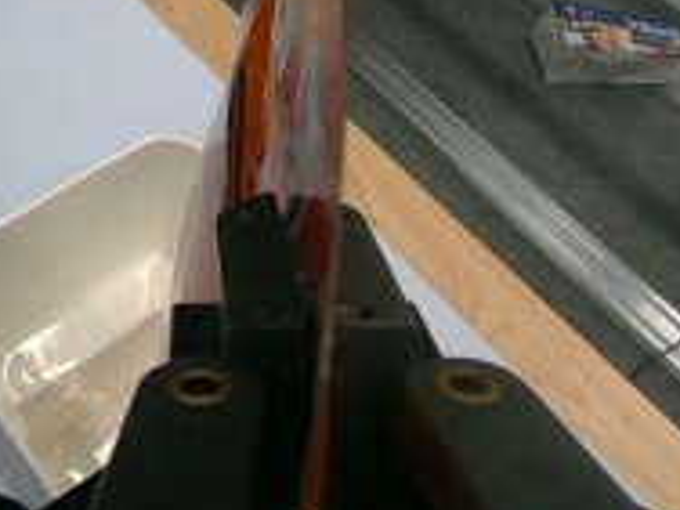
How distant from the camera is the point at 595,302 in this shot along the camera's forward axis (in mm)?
1330

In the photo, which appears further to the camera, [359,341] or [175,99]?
[175,99]

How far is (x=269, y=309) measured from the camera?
0.082 m

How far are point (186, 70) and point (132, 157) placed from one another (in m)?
0.174

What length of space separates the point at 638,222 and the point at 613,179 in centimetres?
9.1

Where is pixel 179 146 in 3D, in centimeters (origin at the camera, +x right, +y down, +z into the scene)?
(-7.7, -5.2, 36.7)

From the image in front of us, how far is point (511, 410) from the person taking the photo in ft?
0.235

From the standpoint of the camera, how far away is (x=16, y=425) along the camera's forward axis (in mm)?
353

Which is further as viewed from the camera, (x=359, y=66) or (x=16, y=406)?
(x=359, y=66)

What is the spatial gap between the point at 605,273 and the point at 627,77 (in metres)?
0.436

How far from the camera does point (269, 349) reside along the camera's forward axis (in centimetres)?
8.0

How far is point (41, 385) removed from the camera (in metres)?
0.376

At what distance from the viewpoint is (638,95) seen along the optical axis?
1588 millimetres

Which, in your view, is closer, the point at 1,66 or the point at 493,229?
the point at 1,66

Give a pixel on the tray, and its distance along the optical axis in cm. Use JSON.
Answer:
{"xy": [74, 305], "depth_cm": 39.9}

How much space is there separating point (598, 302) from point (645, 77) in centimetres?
51.1

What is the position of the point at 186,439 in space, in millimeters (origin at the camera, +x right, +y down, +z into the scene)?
(-13, 15, 65)

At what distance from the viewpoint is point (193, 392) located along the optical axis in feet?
0.240
